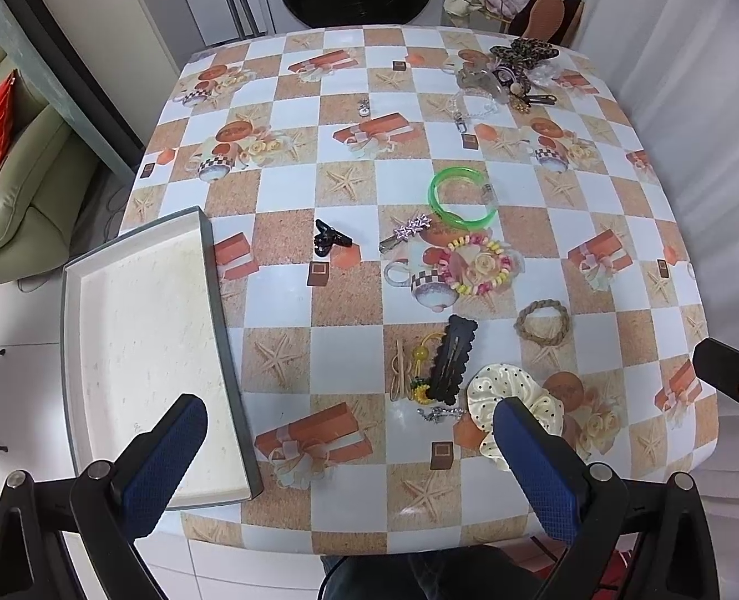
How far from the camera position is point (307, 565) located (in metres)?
0.705

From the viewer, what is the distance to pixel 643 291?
32.2 cm

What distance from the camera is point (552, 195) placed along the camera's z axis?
0.359 m

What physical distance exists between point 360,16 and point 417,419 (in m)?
1.104

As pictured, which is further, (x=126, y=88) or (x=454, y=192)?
(x=126, y=88)

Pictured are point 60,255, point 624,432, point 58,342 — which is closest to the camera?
point 624,432

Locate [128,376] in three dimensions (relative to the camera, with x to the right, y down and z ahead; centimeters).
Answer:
(-25.2, 8.2, 29.0)

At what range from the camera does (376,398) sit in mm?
295

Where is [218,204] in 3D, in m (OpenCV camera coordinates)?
(-0.174, -0.111, 0.359)

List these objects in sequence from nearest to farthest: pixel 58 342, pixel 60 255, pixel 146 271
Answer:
pixel 146 271, pixel 60 255, pixel 58 342

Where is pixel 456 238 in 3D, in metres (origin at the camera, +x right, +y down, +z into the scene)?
(0.090, -0.063, 0.341)

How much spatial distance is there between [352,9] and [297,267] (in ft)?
3.169

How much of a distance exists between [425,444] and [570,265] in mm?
245

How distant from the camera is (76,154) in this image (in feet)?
2.476

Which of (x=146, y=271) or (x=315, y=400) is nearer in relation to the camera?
(x=315, y=400)

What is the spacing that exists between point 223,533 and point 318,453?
130mm

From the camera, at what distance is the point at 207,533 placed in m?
0.247

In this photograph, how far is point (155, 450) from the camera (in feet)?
0.233

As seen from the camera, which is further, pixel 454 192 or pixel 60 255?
pixel 60 255

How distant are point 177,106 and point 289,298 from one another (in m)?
0.392

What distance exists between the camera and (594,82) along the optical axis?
1.435ft

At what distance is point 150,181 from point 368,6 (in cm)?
89.9

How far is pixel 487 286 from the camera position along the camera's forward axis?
32.2cm
